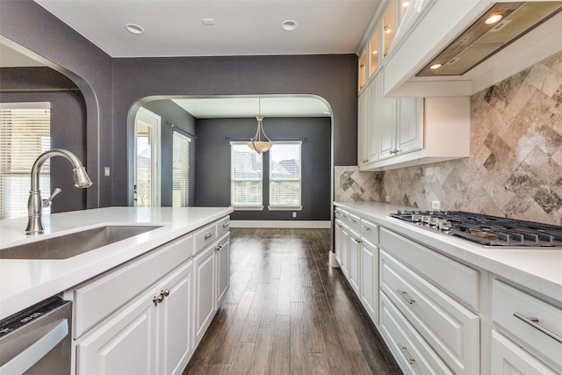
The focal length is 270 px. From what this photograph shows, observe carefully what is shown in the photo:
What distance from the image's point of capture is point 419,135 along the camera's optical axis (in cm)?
196

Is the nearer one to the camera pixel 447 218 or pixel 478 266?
pixel 478 266

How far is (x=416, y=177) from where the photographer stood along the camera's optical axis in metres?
2.68

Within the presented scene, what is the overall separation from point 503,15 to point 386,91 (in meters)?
0.76

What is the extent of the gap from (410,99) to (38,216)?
8.09 feet

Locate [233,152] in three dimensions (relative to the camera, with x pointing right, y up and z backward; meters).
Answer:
(-1.27, 0.93, -7.10)

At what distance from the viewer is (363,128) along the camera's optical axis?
3.39 metres

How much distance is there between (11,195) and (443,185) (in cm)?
573

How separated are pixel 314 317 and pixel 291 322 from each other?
213 millimetres

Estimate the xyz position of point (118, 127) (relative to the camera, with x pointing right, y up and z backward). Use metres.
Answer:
(-2.29, 0.84, -3.77)

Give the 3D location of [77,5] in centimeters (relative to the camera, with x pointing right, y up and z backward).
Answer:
(-203, 182, -267)

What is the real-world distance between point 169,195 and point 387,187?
428cm

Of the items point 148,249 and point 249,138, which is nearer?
point 148,249

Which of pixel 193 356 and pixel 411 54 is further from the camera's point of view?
pixel 193 356

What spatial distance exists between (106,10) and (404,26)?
9.70 feet

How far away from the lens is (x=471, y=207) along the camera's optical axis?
6.19 feet

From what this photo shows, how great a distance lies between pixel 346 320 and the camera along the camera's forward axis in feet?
7.29

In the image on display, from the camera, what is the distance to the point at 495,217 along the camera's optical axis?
5.24 ft

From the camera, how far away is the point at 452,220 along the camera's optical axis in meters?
1.44

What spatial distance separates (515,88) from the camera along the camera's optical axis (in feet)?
4.95

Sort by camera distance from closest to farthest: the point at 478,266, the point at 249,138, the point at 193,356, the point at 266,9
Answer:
the point at 478,266, the point at 193,356, the point at 266,9, the point at 249,138

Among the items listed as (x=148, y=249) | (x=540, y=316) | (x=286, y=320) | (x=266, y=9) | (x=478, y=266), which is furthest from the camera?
(x=266, y=9)

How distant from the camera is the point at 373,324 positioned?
2111 millimetres
